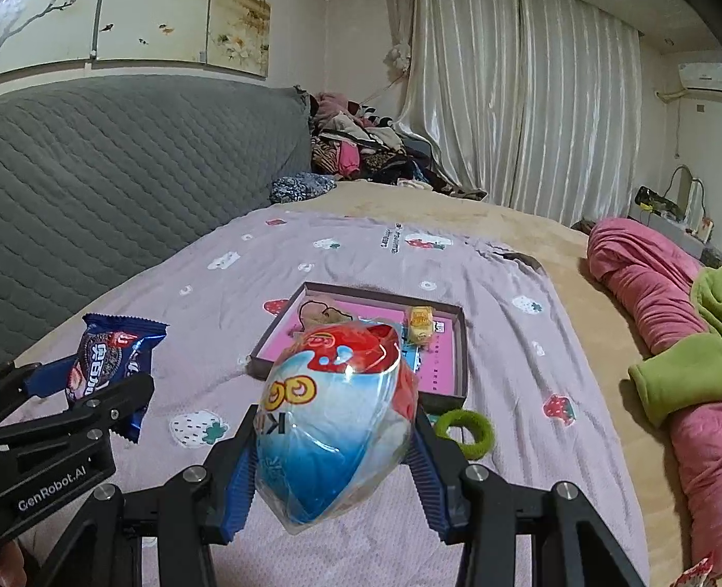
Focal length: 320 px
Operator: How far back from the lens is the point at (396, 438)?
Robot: The camera is separated from the point at (396, 438) by 0.083 meters.
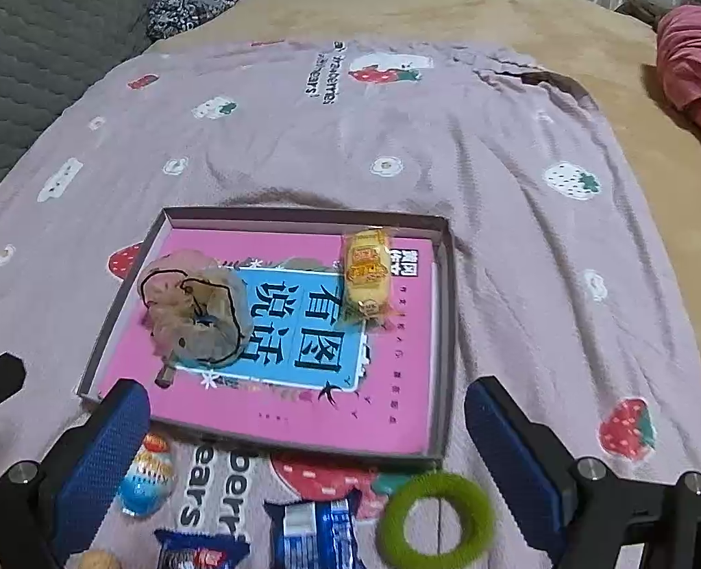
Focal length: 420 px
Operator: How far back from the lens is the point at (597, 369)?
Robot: The camera is separated from the point at (597, 369) by 0.316 meters.
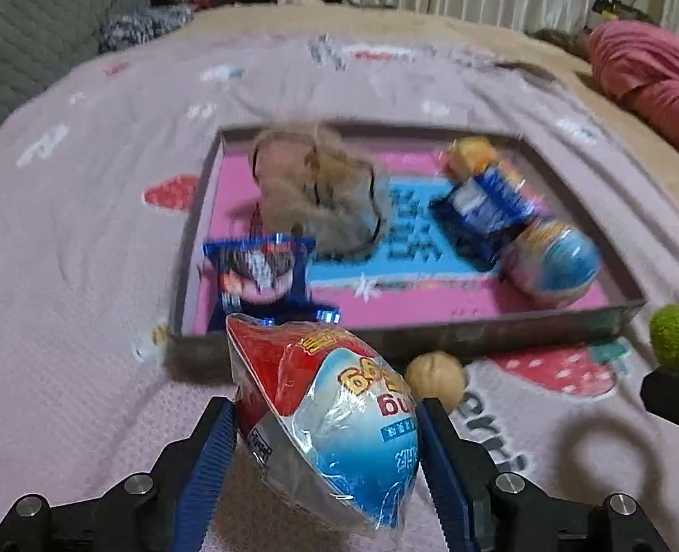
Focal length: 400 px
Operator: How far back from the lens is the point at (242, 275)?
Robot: The camera is separated from the point at (242, 275) by 0.214 meters.
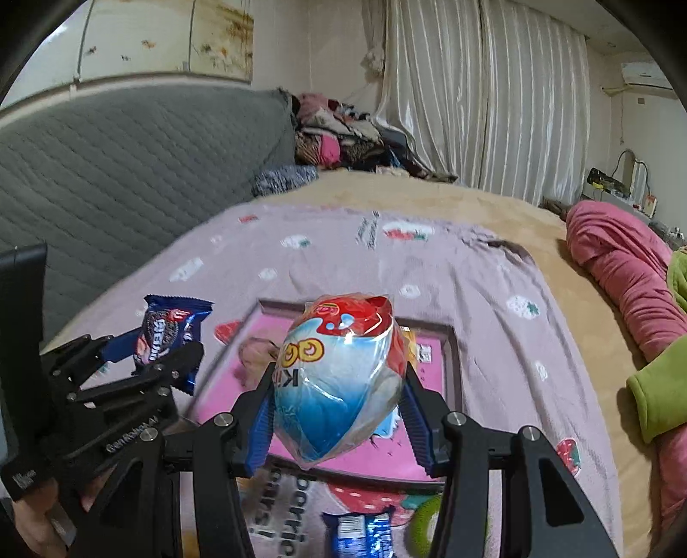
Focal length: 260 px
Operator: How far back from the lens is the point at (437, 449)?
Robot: The camera is separated from the point at (437, 449) by 0.062 meters.
